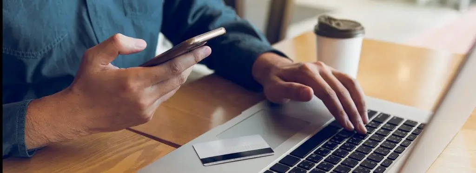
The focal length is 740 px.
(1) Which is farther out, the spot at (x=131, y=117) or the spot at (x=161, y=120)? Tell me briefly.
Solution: The spot at (x=161, y=120).
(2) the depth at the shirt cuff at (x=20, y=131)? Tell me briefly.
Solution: Estimated at 92.9 cm.
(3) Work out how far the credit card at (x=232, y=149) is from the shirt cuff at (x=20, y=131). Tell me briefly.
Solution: I get 26.8 cm.
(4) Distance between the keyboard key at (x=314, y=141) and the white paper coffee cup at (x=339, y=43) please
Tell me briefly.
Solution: Close to 26.3 cm.
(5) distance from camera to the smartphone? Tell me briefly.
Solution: 83.2 cm or so.
